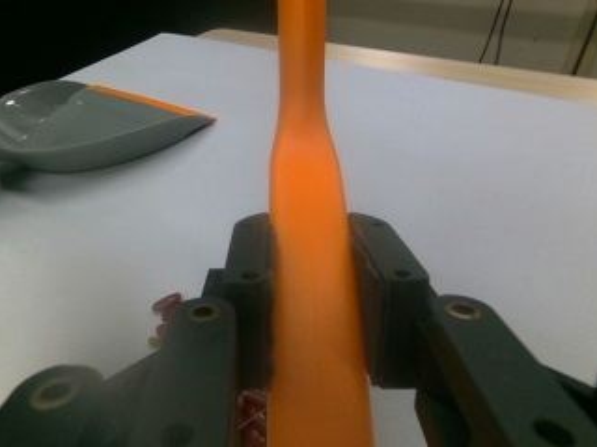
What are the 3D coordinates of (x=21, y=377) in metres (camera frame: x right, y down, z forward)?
(-0.126, 0.070, 0.175)

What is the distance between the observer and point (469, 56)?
52.64 inches

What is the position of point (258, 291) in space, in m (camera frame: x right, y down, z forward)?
(-0.008, 0.013, 0.075)

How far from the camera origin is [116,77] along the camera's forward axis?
442mm

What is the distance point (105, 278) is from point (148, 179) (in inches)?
3.68

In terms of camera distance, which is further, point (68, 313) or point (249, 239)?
point (68, 313)

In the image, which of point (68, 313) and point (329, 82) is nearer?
point (68, 313)

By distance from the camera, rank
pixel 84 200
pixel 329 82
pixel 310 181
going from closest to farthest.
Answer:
pixel 310 181 < pixel 84 200 < pixel 329 82

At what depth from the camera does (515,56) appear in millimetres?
1289

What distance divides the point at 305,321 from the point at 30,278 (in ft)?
0.680

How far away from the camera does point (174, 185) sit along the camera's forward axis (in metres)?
0.279

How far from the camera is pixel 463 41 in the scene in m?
1.321

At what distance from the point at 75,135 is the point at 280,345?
340 mm

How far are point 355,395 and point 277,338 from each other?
0.018 m

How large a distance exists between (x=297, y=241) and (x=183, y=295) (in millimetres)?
132

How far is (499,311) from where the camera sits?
188mm

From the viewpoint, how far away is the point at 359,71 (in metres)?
0.402

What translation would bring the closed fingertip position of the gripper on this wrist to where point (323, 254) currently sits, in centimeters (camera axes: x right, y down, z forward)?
(0.4, -0.2, -2.2)

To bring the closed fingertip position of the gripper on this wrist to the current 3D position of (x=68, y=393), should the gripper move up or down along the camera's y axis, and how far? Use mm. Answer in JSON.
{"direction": "down", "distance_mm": 16}

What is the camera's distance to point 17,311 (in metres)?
0.202

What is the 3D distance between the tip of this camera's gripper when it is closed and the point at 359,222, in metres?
0.020

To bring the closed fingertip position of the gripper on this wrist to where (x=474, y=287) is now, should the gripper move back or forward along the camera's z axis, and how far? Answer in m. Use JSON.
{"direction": "forward", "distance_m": 0.086}

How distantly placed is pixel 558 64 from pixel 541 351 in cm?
137.3

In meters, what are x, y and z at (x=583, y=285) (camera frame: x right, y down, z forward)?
(0.132, 0.029, 0.197)

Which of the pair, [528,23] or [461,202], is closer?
[461,202]

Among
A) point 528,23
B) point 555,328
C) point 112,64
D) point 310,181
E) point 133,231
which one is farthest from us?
point 528,23

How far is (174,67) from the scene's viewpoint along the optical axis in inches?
17.72
